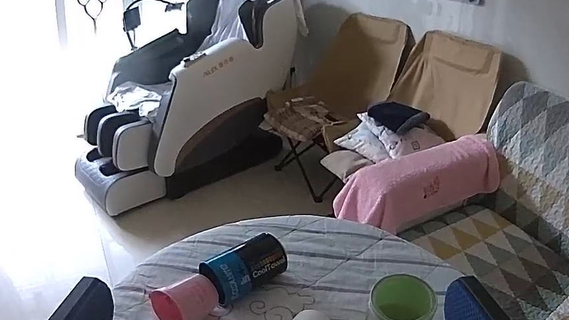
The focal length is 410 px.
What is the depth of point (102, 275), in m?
1.53
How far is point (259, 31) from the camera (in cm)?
201.0
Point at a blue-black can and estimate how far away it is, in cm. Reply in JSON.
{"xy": [246, 270], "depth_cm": 51.2}
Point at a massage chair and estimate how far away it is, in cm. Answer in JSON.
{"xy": [207, 100], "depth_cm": 189.5}
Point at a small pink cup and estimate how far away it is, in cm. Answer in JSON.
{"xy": [177, 306], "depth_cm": 44.2}
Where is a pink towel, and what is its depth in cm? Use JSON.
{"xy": [423, 181], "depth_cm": 115.7}
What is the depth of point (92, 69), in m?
2.66
